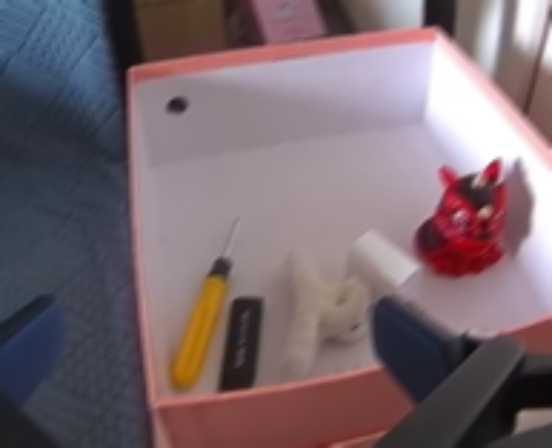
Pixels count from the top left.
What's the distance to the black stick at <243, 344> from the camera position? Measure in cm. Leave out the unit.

41.6

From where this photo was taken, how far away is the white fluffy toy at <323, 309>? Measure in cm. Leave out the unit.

40.2

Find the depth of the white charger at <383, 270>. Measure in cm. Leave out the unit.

40.7

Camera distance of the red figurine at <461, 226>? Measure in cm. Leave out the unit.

42.5

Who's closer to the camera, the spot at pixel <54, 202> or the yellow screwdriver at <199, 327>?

yellow screwdriver at <199, 327>

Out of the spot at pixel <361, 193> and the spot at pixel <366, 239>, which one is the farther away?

spot at pixel <361, 193>

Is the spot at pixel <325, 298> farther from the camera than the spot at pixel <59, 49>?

No.

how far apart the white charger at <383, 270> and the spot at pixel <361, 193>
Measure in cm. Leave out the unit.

14.4

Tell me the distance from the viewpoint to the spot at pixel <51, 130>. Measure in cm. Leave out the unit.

55.6

